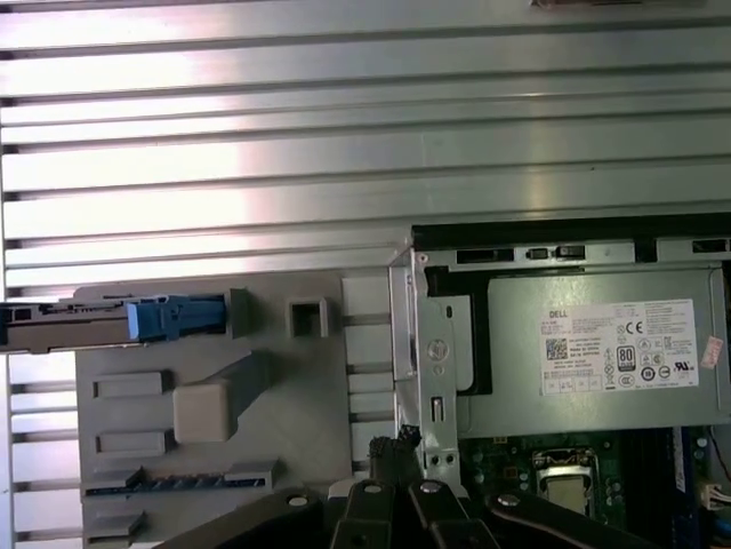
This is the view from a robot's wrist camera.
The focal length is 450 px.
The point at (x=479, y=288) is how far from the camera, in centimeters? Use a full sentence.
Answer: The depth of the point at (x=479, y=288) is 20.7cm.
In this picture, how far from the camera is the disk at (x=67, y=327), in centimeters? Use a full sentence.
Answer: The camera is separated from the disk at (x=67, y=327) by 21.6cm.
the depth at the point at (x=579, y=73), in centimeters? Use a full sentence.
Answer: The point at (x=579, y=73) appears at a camera distance of 38.2cm.
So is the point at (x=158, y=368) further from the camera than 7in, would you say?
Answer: yep
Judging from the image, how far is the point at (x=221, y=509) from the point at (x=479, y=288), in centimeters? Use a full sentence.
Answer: The point at (x=221, y=509) and the point at (x=479, y=288) are 28.8cm apart.
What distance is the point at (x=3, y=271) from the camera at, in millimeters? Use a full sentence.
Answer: Along the camera's viewing axis, the point at (x=3, y=271) is 370mm out.
